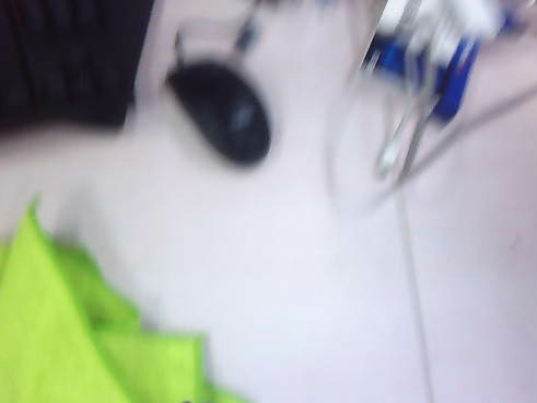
Claim one: the mouse sits left of the lime-green rag. Claim two: the mouse sits right of the lime-green rag. Which claim is false, the second claim or the first claim? -> the first claim
Tapping the lime-green rag on its left side as the camera sees it: will that move the lime-green rag away from the mouse? -> no
Suppose the gripper picks items starting from the bottom of the frame and working up. Which of the mouse or the lime-green rag does it pick first? -> the lime-green rag
